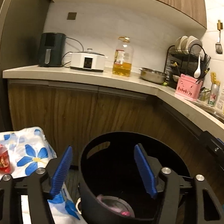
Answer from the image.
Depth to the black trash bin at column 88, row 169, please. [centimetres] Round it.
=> about 27cm
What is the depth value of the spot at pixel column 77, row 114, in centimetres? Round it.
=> about 72cm
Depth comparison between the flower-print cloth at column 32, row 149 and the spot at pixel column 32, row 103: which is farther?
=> the spot at pixel column 32, row 103
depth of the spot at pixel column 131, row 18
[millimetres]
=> about 981mm
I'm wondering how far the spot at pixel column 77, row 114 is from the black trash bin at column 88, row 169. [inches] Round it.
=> about 19in
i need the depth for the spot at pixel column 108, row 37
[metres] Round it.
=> about 1.04m
